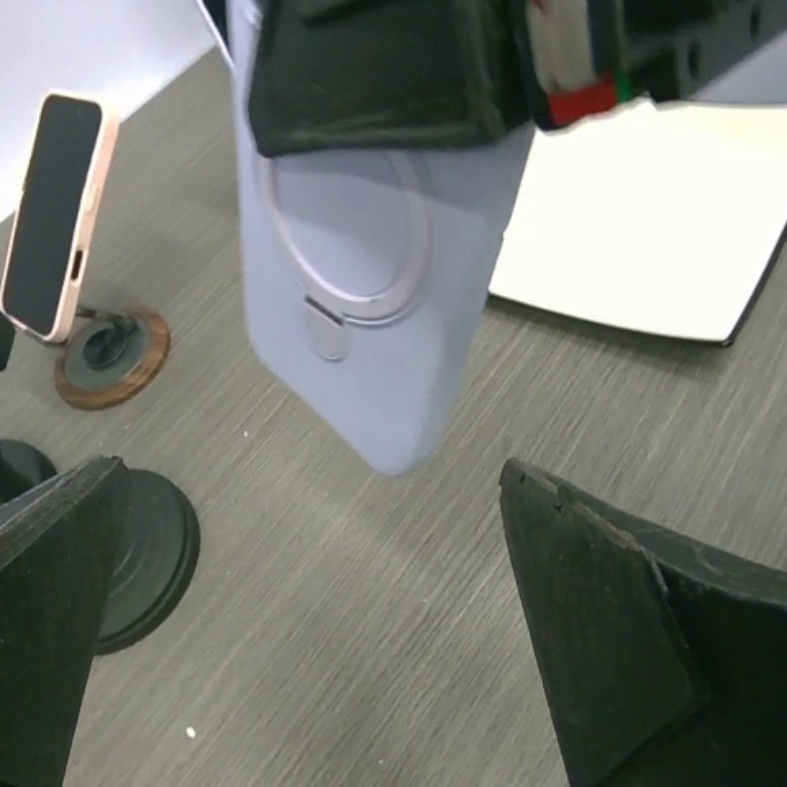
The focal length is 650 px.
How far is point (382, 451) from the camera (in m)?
0.18
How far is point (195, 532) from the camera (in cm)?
37.2
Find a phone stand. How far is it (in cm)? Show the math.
Position in the image: (118, 351)
Edge pixels: (111, 408), (113, 313)
Size in pixels = √((113 - 111)² + (408 - 313)²) = 95 px
Physical size ≈ 7.0 cm
Depth = focal length · physical size / size in pixels = 650 · 7.0 / 95 = 47.9 cm
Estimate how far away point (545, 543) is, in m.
0.12
